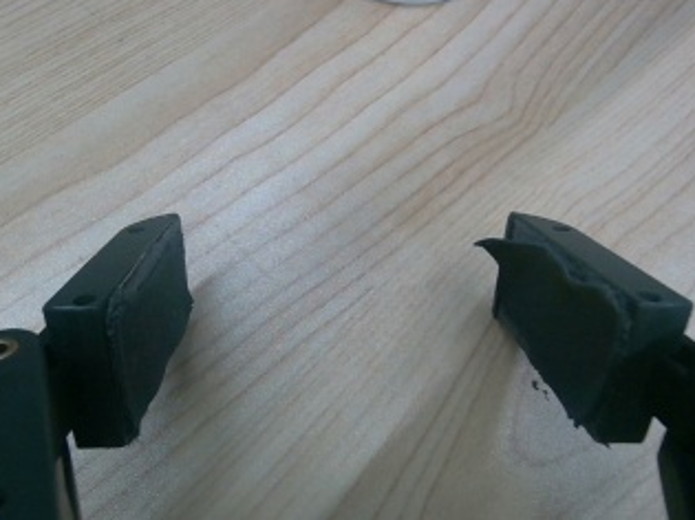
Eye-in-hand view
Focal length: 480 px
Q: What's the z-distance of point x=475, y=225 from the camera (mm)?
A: 120 mm, roughly.
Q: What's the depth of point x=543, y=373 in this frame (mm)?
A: Point x=543, y=373 sits about 86 mm away.
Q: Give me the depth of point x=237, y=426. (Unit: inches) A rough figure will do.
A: Maybe 4 in.
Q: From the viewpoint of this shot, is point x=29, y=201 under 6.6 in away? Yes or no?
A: yes
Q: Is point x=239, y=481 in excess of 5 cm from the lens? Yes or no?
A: yes
